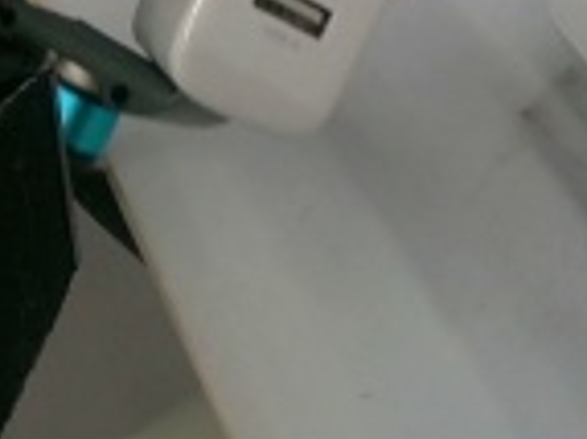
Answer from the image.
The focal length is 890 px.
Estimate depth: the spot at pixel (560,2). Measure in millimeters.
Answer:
Approx. 258 mm
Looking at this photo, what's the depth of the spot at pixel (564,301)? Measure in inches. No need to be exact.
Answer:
Approx. 10 in
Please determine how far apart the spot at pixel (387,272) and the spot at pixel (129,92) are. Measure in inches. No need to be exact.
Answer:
Approx. 6 in
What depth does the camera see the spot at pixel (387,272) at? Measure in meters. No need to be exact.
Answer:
Approx. 0.29 m
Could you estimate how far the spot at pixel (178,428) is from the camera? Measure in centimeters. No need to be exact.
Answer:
Approx. 46 cm
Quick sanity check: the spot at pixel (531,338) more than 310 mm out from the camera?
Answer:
Nope
